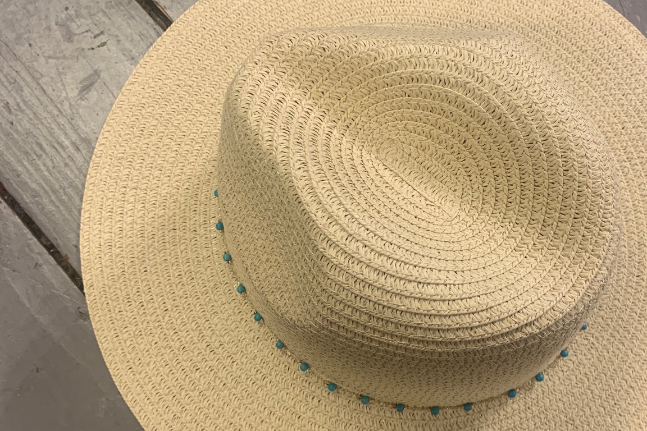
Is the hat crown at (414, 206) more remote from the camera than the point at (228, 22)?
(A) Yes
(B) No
B
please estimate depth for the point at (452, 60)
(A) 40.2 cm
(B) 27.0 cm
A
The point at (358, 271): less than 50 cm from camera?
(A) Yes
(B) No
A
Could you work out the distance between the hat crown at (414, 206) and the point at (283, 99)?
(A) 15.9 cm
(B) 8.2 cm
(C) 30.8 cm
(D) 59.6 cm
B
